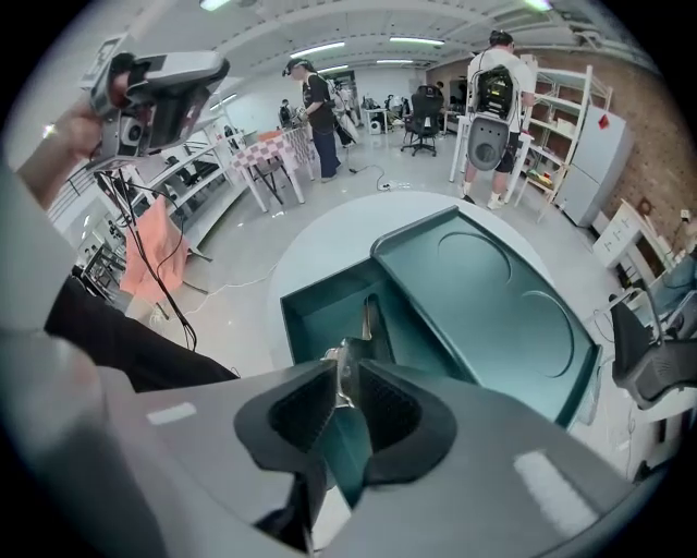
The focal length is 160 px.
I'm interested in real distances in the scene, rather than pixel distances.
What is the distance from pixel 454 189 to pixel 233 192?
328.3 cm

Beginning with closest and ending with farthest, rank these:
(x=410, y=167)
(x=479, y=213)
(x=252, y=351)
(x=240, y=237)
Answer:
(x=479, y=213) < (x=252, y=351) < (x=240, y=237) < (x=410, y=167)

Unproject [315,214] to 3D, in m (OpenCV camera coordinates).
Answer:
(-0.350, -0.692, 1.631)

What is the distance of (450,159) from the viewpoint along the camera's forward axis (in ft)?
6.904

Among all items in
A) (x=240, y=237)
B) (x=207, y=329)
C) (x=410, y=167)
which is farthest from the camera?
(x=410, y=167)

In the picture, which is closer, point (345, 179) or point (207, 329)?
point (207, 329)

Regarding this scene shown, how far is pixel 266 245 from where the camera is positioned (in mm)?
1506

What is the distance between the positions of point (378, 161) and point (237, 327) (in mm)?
2843

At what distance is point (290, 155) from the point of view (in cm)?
137.8

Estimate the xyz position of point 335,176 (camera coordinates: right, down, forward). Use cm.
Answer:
(-18.4, -150.0, 212.9)

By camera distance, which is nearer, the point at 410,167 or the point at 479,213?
the point at 479,213

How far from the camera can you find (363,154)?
2580mm

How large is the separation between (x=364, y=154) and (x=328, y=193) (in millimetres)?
1573

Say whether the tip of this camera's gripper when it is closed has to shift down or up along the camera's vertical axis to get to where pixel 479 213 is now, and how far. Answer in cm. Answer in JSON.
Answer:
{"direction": "up", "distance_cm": 20.5}

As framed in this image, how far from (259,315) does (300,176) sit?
93.72 inches

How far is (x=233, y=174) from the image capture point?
7.819ft

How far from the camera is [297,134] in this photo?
59.07 inches

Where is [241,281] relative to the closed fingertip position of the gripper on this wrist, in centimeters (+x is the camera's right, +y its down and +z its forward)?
(-95.3, -4.0, 120.9)

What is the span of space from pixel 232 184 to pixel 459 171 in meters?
3.821

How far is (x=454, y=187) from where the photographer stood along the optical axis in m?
1.555

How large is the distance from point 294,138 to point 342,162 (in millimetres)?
1166

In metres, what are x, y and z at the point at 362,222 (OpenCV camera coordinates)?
(0.028, -0.119, 0.330)

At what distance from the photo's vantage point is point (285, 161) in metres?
1.419

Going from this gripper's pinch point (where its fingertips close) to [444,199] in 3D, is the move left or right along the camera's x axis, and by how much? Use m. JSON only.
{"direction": "right", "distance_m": 0.235}

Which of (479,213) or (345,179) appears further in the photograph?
(345,179)

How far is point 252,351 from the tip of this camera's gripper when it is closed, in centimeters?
115.8

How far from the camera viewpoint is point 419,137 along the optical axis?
2.092m
